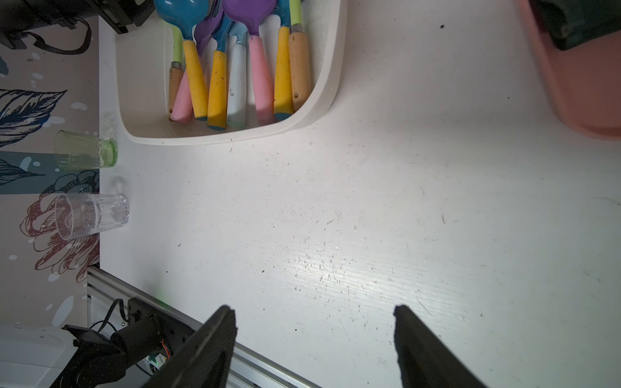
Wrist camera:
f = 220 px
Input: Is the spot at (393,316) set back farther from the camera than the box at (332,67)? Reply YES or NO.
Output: YES
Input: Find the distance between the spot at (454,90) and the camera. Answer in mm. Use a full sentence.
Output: The camera sees the spot at (454,90) at a depth of 210 millimetres.
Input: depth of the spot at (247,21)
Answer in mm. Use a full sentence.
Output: The spot at (247,21) has a depth from the camera of 284 millimetres.
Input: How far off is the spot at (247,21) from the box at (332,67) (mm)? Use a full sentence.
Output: Going straight from the box at (332,67) to the spot at (247,21) covers 175 millimetres.
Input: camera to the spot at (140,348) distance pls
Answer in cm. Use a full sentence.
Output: The spot at (140,348) sits 38.0 centimetres from the camera.
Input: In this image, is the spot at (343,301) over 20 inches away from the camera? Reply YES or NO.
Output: NO
